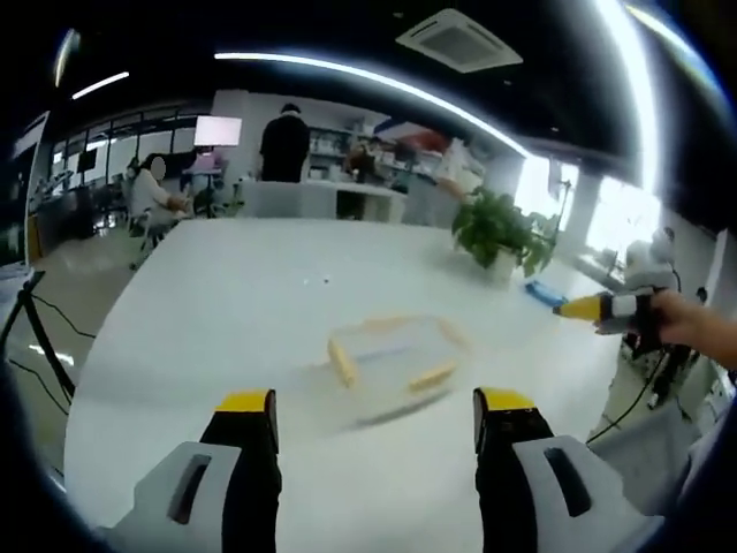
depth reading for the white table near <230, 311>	38.7 centimeters
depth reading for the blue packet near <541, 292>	71.7 centimeters
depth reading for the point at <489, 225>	68.9 centimeters
